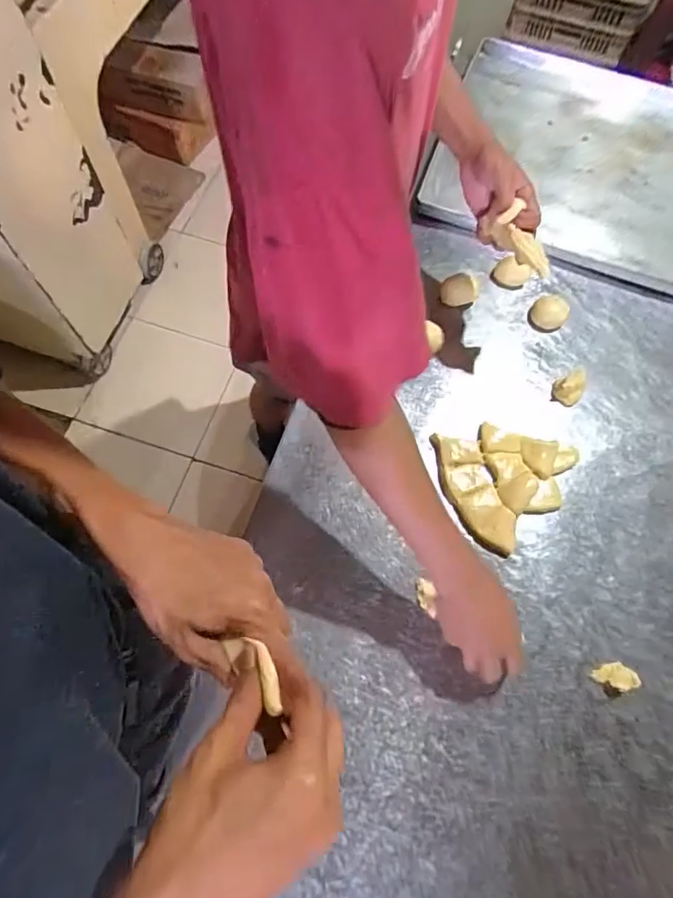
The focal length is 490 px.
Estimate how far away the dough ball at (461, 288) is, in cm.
73.4
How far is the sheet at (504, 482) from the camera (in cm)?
62.7
